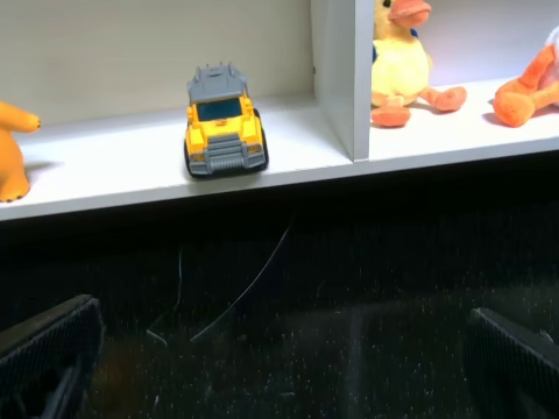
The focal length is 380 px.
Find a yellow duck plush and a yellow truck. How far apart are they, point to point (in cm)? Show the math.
Yellow duck plush: at (401, 71), depth ≈ 34.1 cm
Yellow truck: at (225, 135), depth ≈ 27.1 cm
Offset across the image ≈ 16.9 cm
Depth offset = 34.1 − 27.1 = 7.0 cm
Total distance = √(offset across the image² + depth offset²) = √(16.9² + 7.0²) = 18.3 cm
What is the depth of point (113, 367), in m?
0.27
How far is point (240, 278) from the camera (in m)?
0.34
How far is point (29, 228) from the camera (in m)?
0.45
